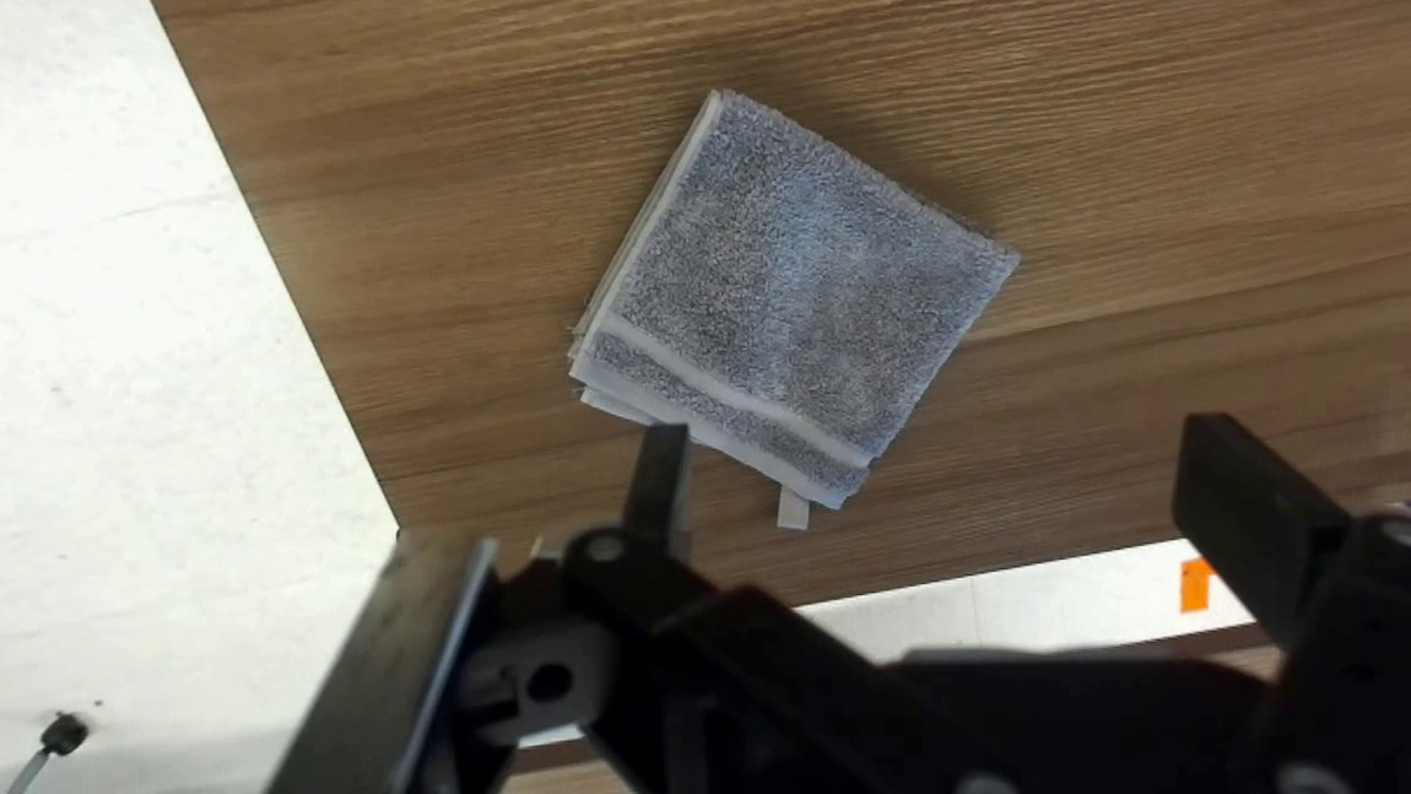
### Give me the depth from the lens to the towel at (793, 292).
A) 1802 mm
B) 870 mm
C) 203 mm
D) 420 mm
D

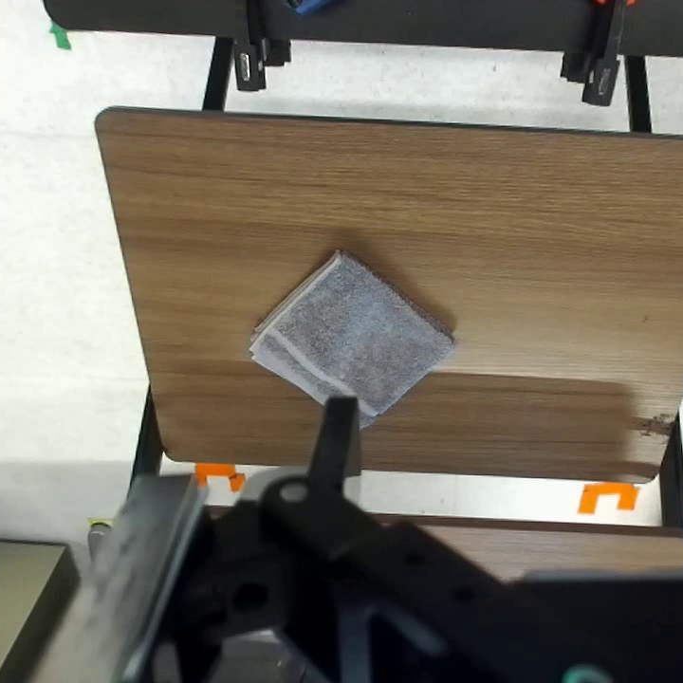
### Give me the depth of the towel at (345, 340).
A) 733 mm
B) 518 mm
A

